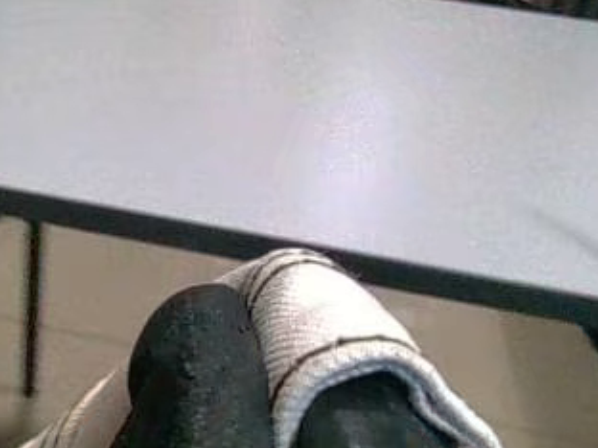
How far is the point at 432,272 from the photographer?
1.111 ft

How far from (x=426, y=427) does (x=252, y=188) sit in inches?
12.44

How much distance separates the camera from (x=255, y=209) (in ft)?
1.19

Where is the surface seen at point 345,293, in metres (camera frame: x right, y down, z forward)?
(0.005, 0.008, 0.089)

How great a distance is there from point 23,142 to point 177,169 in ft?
0.27

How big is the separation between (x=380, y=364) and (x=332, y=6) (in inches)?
30.76

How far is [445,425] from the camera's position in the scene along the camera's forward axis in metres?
0.07

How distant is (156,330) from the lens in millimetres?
81

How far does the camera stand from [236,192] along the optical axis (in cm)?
37.6

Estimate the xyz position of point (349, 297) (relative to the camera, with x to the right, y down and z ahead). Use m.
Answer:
(0.005, 0.008, 0.088)

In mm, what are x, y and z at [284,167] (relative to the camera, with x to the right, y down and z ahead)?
(-8, -29, 412)

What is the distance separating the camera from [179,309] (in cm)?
8.3

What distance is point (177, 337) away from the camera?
7.6 centimetres

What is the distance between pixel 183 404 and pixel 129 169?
1.067 ft

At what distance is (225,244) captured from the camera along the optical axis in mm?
339

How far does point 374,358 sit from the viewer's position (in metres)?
0.07

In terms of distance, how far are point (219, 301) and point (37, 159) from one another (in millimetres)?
316
